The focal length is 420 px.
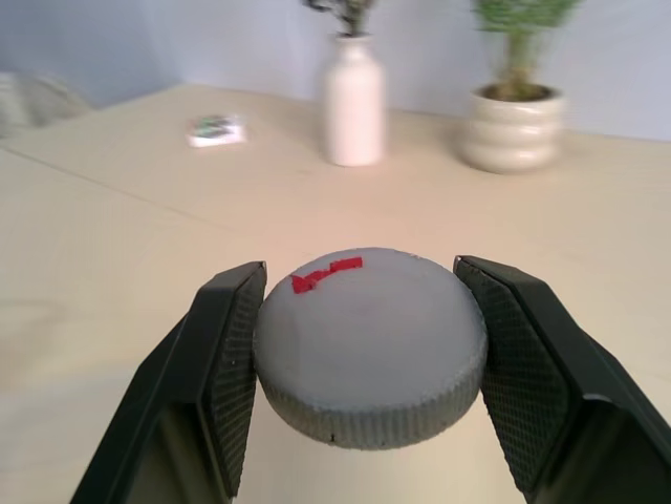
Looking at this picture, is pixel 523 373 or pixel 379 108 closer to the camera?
pixel 523 373

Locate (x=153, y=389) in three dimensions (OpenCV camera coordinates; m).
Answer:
(-0.026, 0.021, 0.060)

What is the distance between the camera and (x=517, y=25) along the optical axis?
0.406m

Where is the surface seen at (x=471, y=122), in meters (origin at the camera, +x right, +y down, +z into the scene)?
(0.156, -0.140, 0.457)

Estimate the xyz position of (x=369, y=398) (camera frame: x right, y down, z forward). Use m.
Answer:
(0.006, 0.024, 0.066)

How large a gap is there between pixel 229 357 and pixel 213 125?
0.593m

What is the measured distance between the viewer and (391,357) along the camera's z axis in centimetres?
7.2

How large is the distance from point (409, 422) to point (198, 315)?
3.9 centimetres

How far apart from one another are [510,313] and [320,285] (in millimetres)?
38

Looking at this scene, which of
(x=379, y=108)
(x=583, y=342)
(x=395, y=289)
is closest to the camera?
(x=583, y=342)

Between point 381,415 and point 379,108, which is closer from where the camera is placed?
point 381,415

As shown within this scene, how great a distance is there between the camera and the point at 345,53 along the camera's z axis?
1.482 ft

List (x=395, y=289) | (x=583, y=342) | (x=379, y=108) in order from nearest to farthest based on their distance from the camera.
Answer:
(x=583, y=342) < (x=395, y=289) < (x=379, y=108)

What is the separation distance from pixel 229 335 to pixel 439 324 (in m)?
0.038

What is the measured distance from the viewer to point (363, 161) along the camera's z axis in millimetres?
500

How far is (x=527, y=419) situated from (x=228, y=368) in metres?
0.050

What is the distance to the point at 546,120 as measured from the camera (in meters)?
0.429

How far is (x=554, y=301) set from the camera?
0.233 ft

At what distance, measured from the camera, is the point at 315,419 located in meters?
0.068

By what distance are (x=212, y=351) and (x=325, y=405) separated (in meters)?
0.020

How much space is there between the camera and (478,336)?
0.077 meters

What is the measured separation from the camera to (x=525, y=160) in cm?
44.6
